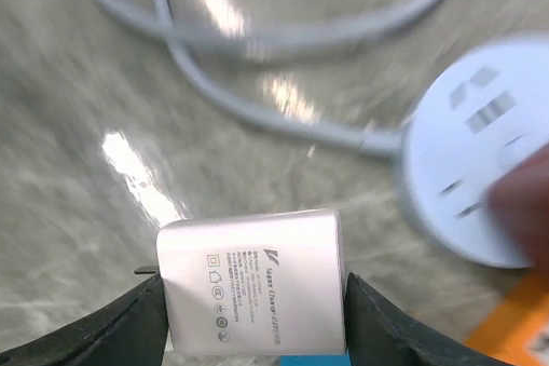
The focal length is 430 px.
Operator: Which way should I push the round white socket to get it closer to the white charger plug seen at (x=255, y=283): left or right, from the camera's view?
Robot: Left
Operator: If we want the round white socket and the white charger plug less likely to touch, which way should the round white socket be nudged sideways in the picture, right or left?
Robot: Right
